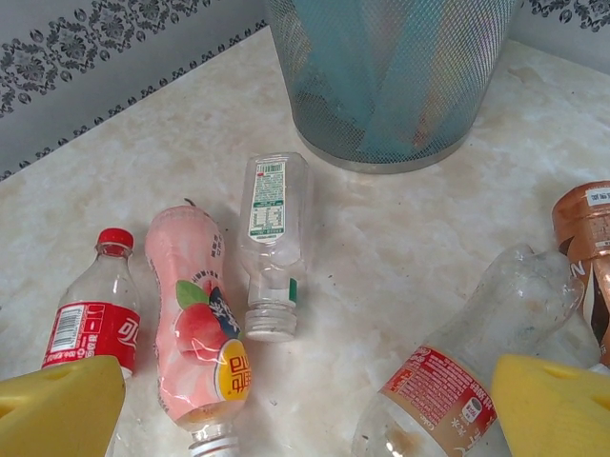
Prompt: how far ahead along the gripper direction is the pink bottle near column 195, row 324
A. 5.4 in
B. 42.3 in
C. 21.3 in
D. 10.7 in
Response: A

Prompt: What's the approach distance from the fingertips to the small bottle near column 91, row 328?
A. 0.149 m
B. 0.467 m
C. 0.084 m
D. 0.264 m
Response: A

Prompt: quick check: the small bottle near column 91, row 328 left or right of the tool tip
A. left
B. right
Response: A

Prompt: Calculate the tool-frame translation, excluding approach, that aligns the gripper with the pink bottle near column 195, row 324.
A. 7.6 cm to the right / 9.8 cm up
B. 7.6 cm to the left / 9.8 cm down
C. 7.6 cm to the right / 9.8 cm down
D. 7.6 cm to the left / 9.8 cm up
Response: B

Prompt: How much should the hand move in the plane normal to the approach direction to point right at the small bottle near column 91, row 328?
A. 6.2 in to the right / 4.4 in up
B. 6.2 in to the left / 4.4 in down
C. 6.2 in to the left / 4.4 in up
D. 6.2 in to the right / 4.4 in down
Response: B

